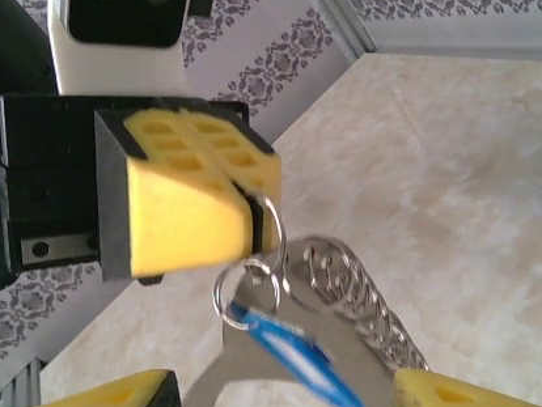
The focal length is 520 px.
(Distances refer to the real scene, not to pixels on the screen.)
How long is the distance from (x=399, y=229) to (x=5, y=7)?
14.89 inches

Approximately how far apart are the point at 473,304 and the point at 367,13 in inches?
22.35

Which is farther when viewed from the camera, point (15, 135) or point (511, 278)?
point (511, 278)

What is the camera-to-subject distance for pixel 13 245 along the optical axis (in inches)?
7.32

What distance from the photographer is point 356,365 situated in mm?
160

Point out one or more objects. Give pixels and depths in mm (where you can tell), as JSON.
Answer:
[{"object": "keys", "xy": [297, 361], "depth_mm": 135}, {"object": "small split ring", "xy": [245, 283]}, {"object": "chain", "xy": [359, 302]}, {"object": "keyring", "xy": [276, 297]}]

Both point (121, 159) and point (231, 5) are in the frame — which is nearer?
point (121, 159)

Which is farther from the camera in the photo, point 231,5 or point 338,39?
point 338,39

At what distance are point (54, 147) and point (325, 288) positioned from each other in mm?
105

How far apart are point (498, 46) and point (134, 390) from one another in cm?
67.4

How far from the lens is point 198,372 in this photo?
0.54m

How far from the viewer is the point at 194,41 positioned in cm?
77.6

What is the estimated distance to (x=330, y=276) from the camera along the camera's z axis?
0.493 feet

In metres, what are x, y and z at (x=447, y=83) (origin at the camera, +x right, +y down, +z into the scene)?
(0.217, -0.148, 0.628)

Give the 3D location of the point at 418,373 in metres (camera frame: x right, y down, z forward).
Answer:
(0.025, 0.028, 0.086)

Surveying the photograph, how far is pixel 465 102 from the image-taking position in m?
0.58

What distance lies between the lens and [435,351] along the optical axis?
0.39 meters

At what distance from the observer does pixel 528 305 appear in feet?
1.20
